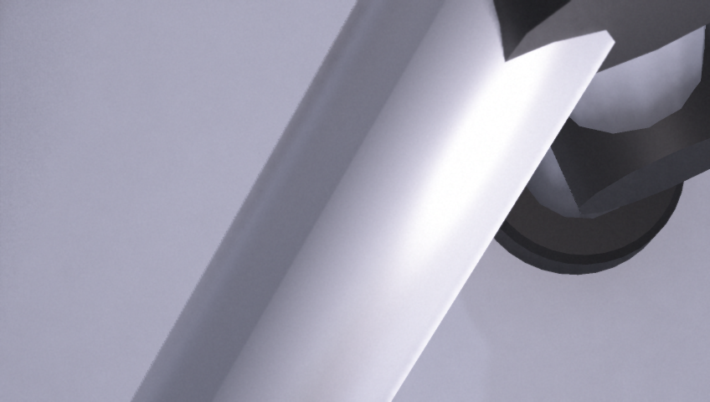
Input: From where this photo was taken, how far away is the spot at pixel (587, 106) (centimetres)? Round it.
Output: 51 centimeters
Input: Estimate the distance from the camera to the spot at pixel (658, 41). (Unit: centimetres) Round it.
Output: 37 centimeters
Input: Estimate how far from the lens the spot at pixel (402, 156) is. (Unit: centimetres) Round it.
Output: 34 centimeters
